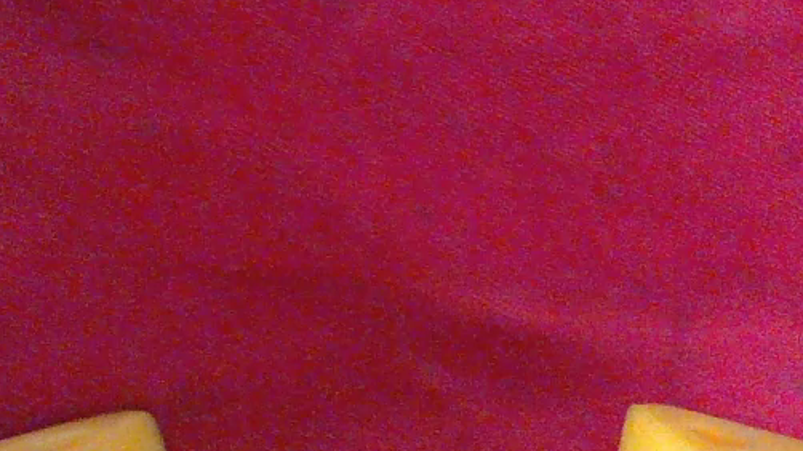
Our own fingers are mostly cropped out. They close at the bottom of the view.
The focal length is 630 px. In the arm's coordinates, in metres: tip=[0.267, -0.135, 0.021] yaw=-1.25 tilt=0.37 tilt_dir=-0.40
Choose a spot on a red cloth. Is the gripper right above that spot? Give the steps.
Red cloth: at (375, 151)
Where the gripper would land: (381, 429)
Offset right in the picture ≈ -0.001 m
Offset up in the picture ≈ 0.042 m
Picture right, in the arm's axes = (cos(yaw), sin(yaw)) = (cos(-1.25), sin(-1.25)) = (0.315, -0.949)
Picture up, in the arm's axes = (-sin(yaw), cos(yaw)) = (0.949, 0.315)
Move = offset right * picture right + offset up * picture up = -0.001 * (0.315, -0.949) + 0.042 * (0.949, 0.315) = (0.040, 0.014) m
Goal = tip + move = (0.267, -0.135) + (0.040, 0.014) = (0.307, -0.121) m
Distance to move = sqrt(0.040^2 + 0.014^2) = 0.042 m
Lined up (within 0.02 m)? 0.042 >= 0.02, so no
